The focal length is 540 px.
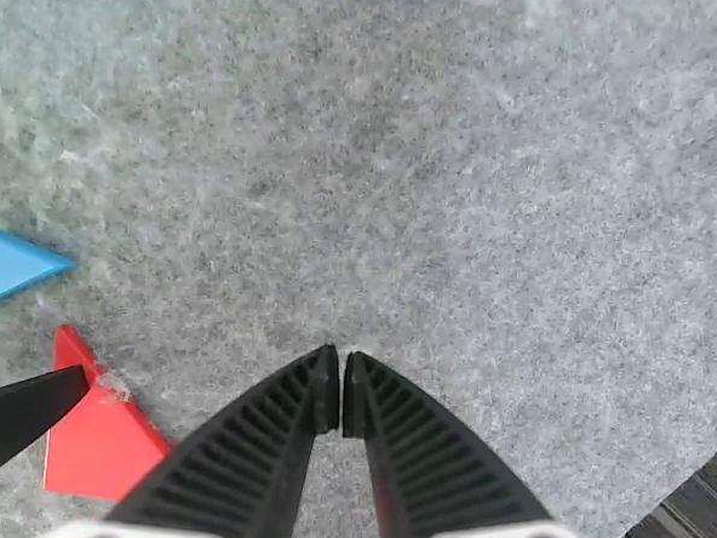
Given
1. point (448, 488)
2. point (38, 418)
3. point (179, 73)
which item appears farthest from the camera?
point (179, 73)

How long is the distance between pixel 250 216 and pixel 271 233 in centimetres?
1.1

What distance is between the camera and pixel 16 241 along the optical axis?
21.8 centimetres

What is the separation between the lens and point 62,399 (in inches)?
8.05

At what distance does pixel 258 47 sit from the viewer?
214 mm

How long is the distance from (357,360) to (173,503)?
0.06 metres

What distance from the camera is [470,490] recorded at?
3.40 inches

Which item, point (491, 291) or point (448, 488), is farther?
point (491, 291)

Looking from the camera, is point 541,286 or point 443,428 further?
point 541,286

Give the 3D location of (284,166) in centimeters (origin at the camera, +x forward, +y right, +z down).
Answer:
(21.7, -2.9, -4.0)

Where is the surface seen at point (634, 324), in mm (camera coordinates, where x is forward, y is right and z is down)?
(217, 111, 22)

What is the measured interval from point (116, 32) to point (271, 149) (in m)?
0.07

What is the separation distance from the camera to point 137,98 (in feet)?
0.71

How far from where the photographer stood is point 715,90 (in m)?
0.21

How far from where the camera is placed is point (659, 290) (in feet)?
0.71

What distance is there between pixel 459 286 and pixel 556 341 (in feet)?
0.15

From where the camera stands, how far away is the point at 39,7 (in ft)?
0.71

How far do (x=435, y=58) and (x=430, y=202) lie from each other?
0.180ft

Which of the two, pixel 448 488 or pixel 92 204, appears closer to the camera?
pixel 448 488

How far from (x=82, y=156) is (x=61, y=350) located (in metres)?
0.08

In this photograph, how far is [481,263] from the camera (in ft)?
0.71

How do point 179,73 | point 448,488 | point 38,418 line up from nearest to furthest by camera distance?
point 448,488
point 38,418
point 179,73

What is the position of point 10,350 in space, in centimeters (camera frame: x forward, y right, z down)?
(23.1, -14.3, 3.4)
